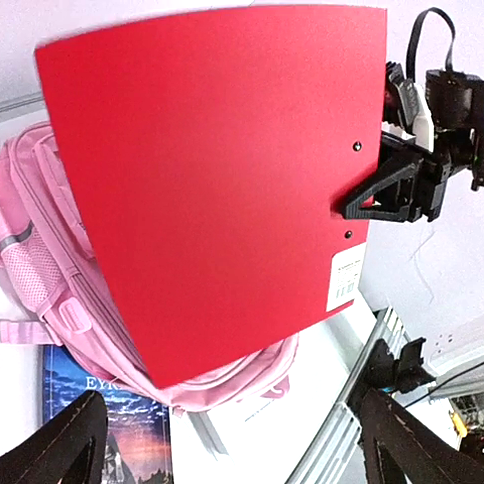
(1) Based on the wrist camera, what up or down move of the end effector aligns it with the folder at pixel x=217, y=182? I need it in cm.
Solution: Nudge it 2.2 cm up.
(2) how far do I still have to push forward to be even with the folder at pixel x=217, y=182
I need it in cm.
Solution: About 15.6 cm along the axis.
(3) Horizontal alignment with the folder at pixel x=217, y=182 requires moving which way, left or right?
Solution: Hmm, left.
